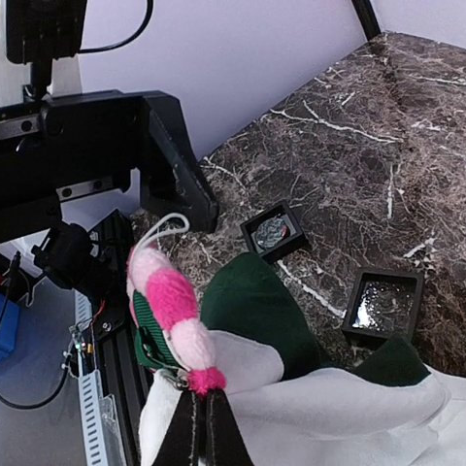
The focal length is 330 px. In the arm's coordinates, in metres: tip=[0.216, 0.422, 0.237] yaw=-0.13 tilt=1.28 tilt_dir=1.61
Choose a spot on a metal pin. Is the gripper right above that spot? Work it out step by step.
Metal pin: pixel (182, 380)
Spot straight below the gripper: (332, 452)
Offset right in the image ≈ -0.003 m
Offset up in the image ≈ 0.006 m
Image right, in the arm's axes = (cos(yaw), sin(yaw)) = (cos(-0.13), sin(-0.13)) = (0.992, -0.130)
Image up, in the arm's axes = (-sin(yaw), cos(yaw)) = (0.130, 0.992)
Move = offset right × image right + offset up × image up = -0.003 × (0.992, -0.130) + 0.006 × (0.130, 0.992) = (-0.002, 0.006) m
Goal = tip + move = (0.216, 0.422) + (-0.002, 0.006) = (0.214, 0.428) m
Length of the move = √((-0.002)² + 0.006²) = 0.006 m
Lined up (within 0.02 m)? 0.006 < 0.02, so yes
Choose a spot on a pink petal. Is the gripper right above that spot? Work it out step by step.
Pink petal: pixel (173, 296)
Spot straight below the gripper: (332, 452)
Offset right in the image ≈ 0.005 m, after correcting for the viewing angle (in raw pixels, the point is left of the landing spot)
Offset up in the image ≈ 0.024 m
Image right, in the arm's axes = (cos(yaw), sin(yaw)) = (cos(-0.13), sin(-0.13)) = (0.992, -0.130)
Image up, in the arm's axes = (-sin(yaw), cos(yaw)) = (0.130, 0.992)
Move = offset right × image right + offset up × image up = 0.005 × (0.992, -0.130) + 0.024 × (0.130, 0.992) = (0.008, 0.023) m
Goal = tip + move = (0.216, 0.422) + (0.008, 0.023) = (0.224, 0.445) m
Length of the move = √(0.008² + 0.023²) = 0.024 m
Lined up (within 0.02 m)? 0.024 ≥ 0.02, so no
